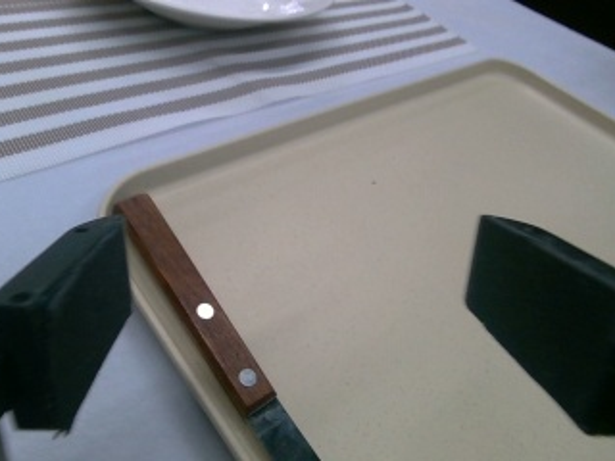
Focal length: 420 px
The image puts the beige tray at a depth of 20.8 cm.
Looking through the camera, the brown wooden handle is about 13.5 cm away.
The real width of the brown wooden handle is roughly 1.3 cm.
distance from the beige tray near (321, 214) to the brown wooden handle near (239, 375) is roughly 9.9 cm
